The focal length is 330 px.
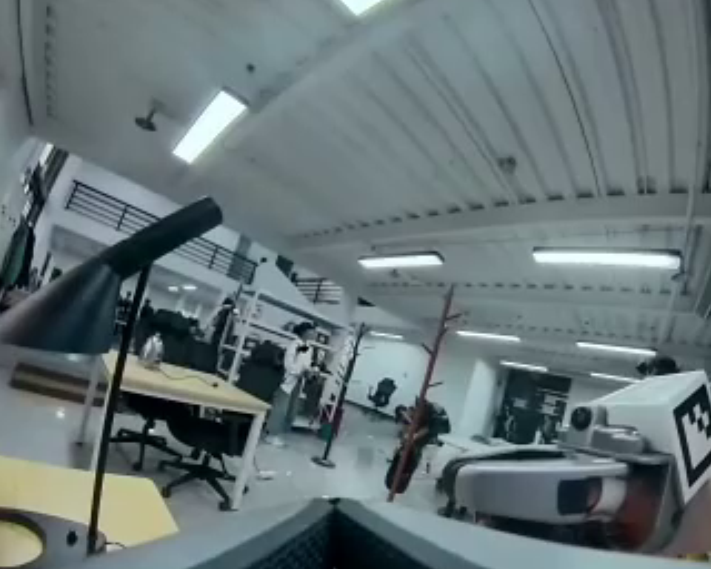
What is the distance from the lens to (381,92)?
214.7 centimetres

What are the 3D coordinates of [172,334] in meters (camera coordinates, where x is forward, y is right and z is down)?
(2.583, -1.555, 0.397)

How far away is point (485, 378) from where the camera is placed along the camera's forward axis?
5.202 m

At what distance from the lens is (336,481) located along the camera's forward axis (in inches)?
119.14

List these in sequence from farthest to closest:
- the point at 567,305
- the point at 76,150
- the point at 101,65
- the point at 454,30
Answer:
1. the point at 567,305
2. the point at 76,150
3. the point at 101,65
4. the point at 454,30

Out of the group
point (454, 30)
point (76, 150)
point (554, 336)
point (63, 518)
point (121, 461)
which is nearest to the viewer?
point (63, 518)

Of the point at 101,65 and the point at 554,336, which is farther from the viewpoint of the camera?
the point at 554,336

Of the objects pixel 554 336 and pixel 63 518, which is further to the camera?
pixel 554 336

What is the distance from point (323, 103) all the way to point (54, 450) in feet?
10.214

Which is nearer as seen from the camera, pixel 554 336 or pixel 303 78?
pixel 303 78

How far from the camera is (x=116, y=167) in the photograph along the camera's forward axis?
3484 millimetres

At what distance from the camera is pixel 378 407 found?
5129 mm

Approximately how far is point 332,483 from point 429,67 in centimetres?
349.9

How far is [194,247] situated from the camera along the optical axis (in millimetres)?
4875

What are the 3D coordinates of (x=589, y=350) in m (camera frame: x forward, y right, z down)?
(4.706, 3.726, 0.933)

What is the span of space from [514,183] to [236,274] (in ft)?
13.179

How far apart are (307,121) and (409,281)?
281.7 centimetres

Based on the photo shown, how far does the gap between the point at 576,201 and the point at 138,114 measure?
3.972m

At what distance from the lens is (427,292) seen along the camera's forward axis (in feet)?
16.140

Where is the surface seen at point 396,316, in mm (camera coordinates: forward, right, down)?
(5029, 623, 478)

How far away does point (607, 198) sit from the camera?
91.51 inches

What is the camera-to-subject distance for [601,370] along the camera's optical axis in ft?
15.499

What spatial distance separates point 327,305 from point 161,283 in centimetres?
262.3
